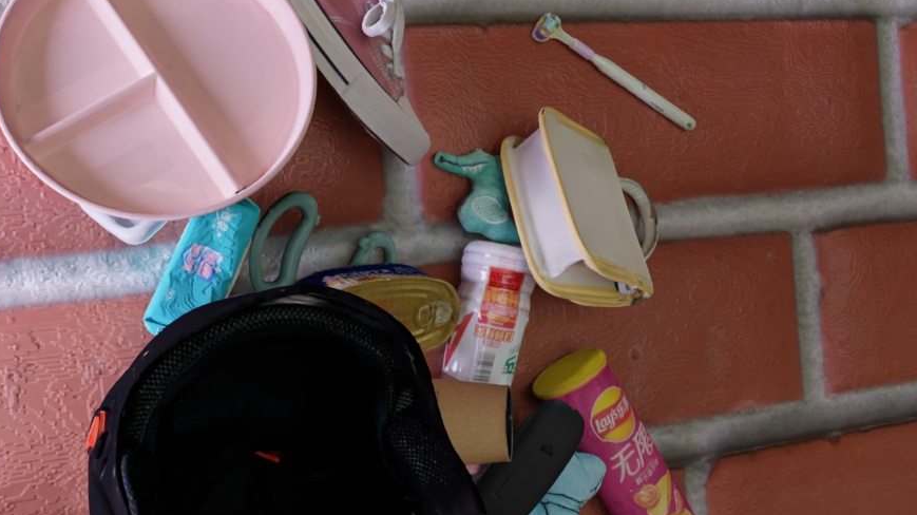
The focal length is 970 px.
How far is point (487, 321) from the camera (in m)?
0.802
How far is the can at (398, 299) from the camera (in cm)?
78.9
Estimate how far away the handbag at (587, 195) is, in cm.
85.0
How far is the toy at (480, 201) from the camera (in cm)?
84.7
